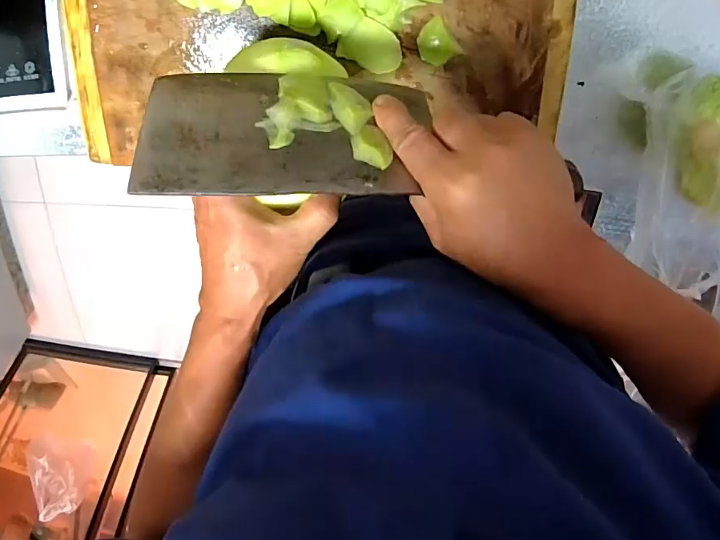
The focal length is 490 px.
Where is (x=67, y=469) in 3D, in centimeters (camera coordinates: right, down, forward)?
(-87.3, 62.0, 121.4)

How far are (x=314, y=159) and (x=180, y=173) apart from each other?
7.8cm

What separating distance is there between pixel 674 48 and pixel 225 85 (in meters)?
0.49

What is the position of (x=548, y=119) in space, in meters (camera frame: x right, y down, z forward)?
(0.190, -0.147, 0.449)

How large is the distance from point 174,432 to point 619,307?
32.1 centimetres

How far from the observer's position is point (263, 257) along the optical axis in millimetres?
325

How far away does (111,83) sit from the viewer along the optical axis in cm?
41.8

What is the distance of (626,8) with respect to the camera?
413 mm

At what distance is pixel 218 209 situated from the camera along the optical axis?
32.0 cm

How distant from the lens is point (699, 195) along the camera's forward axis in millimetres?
431

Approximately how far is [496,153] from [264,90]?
15.8cm

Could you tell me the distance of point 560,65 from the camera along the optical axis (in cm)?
41.5

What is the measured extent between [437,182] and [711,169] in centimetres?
35.5

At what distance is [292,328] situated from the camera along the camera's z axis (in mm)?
321

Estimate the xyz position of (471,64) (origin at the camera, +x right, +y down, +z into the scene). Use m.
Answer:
(0.107, -0.189, 0.421)

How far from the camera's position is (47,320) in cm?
166.6

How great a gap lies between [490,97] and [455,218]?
8.87 inches

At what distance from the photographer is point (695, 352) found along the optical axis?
0.27 meters
